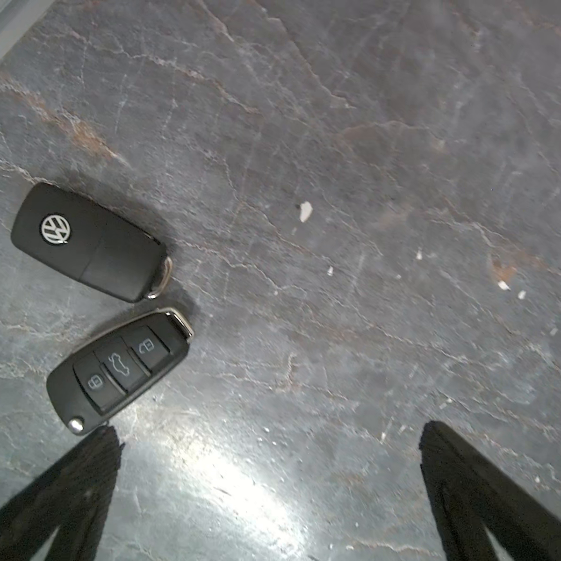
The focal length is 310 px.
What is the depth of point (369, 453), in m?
0.188
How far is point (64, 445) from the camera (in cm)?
16.5
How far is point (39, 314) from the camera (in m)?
0.158
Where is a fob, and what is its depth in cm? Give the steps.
Position in the image: (72, 234)
Edges: (76, 280), (111, 212)
Apparent size = √((111 - 76)² + (280 - 212)²) = 76 px
Real size ≈ 3.3 cm
Depth = focal length · real size / apparent size = 310 · 3.3 / 76 = 13.5 cm
